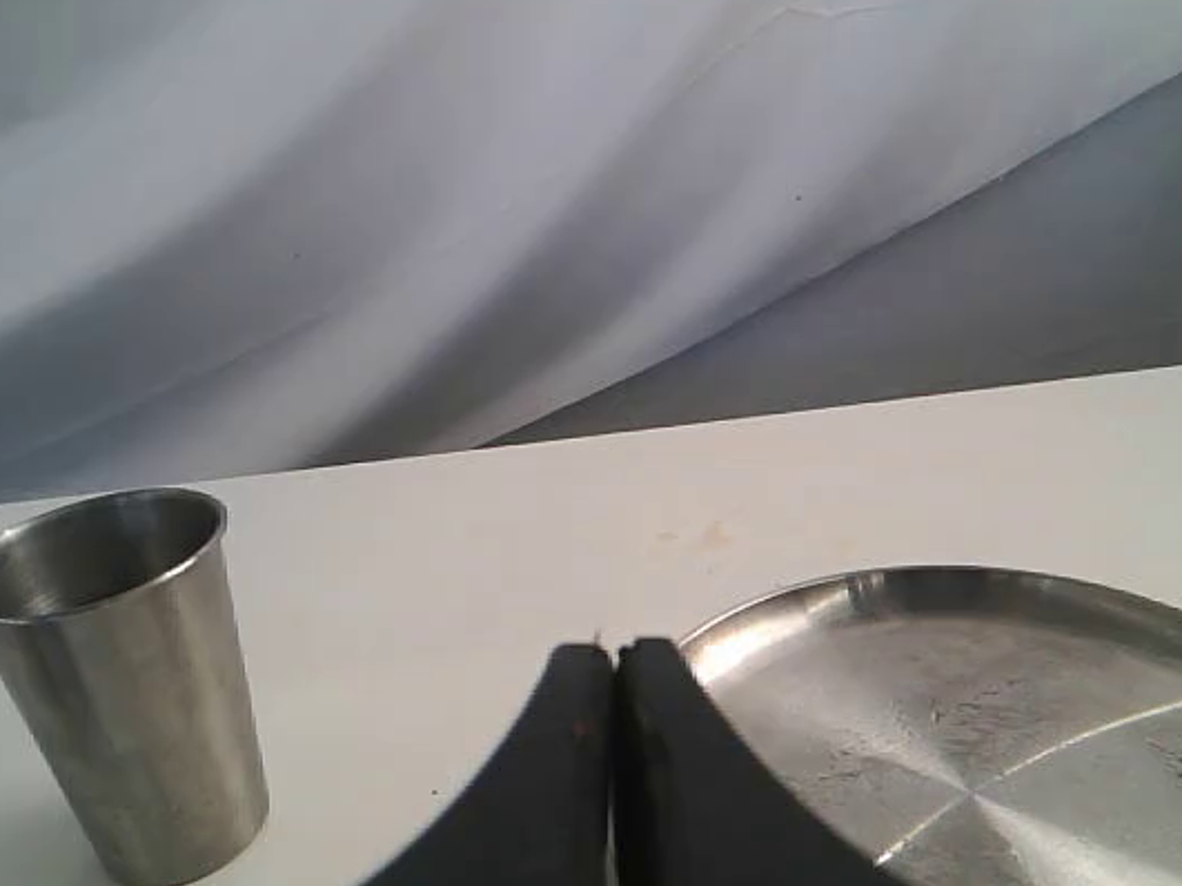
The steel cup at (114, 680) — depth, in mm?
It's roughly 326 mm from the lens.
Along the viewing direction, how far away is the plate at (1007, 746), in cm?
Somewhere near 38 cm.
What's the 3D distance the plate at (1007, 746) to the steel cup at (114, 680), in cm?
Around 29 cm.
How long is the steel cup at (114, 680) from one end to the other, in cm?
That's around 14 cm.
